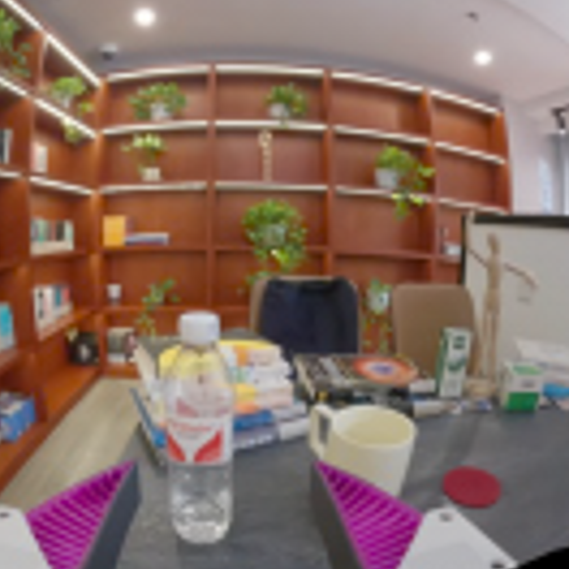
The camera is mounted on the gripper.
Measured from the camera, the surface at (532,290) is 113 centimeters away.
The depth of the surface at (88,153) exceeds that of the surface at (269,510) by 201 centimeters.
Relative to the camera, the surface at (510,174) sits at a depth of 250 centimeters.
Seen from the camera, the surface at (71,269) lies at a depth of 246 centimeters.
